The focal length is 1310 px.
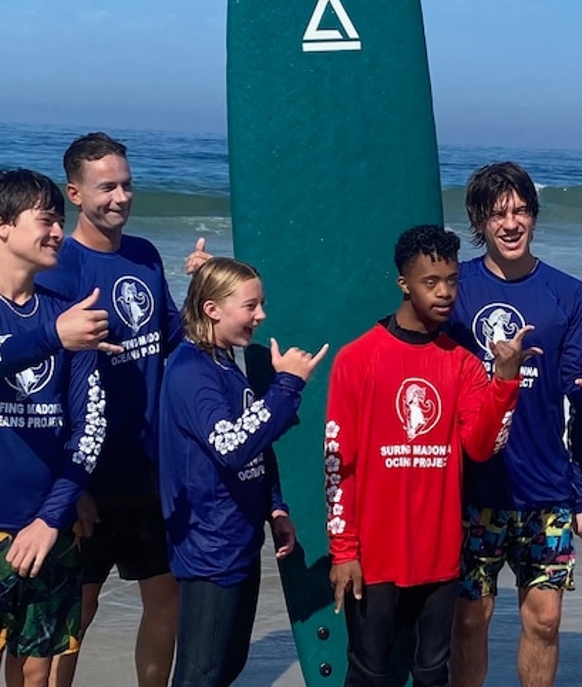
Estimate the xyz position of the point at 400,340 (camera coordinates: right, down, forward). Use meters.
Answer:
(0.25, -0.01, 2.98)

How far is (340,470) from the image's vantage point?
9.75ft

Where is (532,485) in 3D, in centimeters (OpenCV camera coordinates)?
(60, 35, 321)

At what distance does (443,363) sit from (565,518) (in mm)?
593

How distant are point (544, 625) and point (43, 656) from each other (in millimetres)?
1257

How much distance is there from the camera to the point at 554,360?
3198mm

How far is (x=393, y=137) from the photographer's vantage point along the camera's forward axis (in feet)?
11.6

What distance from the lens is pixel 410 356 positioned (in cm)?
296

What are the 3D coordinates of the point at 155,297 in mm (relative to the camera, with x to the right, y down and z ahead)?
(-333, -113, 3263)

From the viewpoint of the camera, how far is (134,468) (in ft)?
10.6

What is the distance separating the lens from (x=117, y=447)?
10.6 ft

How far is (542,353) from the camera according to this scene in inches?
125

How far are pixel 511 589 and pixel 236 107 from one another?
2.50m

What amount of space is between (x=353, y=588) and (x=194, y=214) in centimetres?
1489

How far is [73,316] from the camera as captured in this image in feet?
8.60

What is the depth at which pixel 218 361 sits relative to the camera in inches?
113

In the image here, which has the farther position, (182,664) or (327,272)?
(327,272)

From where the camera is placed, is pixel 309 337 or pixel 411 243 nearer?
pixel 411 243

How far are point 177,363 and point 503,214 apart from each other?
89 centimetres

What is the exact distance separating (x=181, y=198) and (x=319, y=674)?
49.3 ft

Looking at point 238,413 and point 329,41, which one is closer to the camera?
point 238,413
